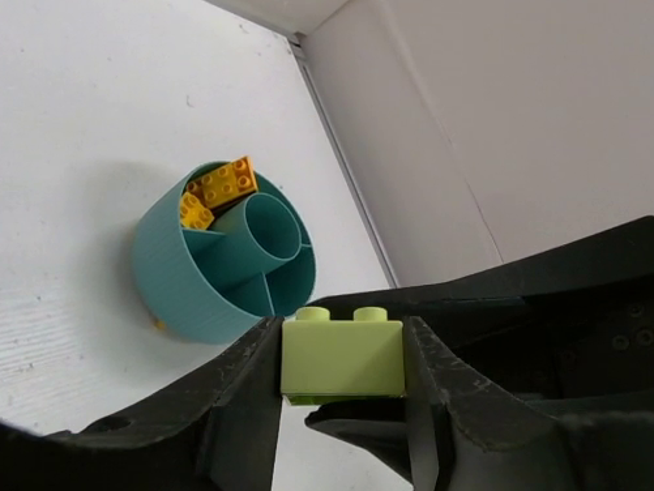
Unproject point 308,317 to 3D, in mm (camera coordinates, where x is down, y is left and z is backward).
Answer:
(20, 5, -141)

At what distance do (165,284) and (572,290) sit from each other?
0.307 m

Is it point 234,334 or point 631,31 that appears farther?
point 631,31

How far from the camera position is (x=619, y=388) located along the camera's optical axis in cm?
16.2

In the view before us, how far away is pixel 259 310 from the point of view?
0.434 metres

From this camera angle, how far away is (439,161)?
80.8 cm

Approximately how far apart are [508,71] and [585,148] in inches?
6.32

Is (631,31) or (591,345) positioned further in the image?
(631,31)

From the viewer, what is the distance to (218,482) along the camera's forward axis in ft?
0.254

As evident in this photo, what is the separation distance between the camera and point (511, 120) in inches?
29.16

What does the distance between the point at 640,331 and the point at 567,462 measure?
6.15 inches

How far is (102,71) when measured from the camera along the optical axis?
1.723ft

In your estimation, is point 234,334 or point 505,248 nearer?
point 234,334

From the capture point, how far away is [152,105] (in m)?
0.557

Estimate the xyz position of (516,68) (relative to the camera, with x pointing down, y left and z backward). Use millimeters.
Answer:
(-256, -274, -733)

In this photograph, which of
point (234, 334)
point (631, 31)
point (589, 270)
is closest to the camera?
point (589, 270)

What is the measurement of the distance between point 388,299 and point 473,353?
0.059 metres

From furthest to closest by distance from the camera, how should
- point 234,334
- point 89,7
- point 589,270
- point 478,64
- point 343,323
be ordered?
point 478,64 → point 89,7 → point 234,334 → point 589,270 → point 343,323

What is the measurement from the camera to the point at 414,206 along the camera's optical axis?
83.7 cm

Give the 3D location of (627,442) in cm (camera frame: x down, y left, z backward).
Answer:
(1.3, -1.9, -3.1)

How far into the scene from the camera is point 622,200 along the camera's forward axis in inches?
25.93

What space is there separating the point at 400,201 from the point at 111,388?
0.570 m

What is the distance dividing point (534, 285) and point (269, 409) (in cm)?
9.5
